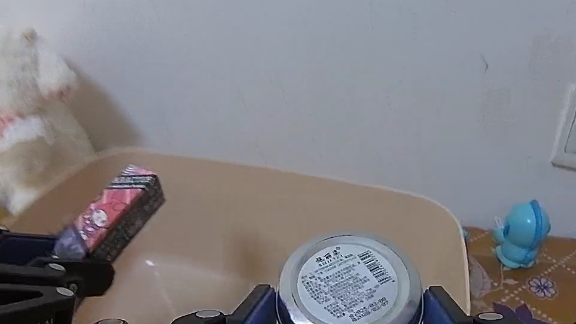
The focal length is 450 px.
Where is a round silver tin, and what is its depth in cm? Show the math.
Position in the image: (349, 292)
Opposite edges: (277, 302), (421, 302)
Span in the image = 421 − 277 = 144 px
True span ≈ 4.4 cm
Depth = focal length × true span / span in the image = 450 × 4.4 / 144 = 13.8 cm
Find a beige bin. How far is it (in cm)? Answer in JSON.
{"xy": [226, 227], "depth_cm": 35.7}
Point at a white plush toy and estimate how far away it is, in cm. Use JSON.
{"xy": [27, 136], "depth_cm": 35.0}
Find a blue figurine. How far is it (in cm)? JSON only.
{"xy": [526, 225], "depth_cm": 40.1}
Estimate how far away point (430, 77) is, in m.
0.41
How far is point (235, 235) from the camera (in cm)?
35.9
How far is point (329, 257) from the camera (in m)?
0.14
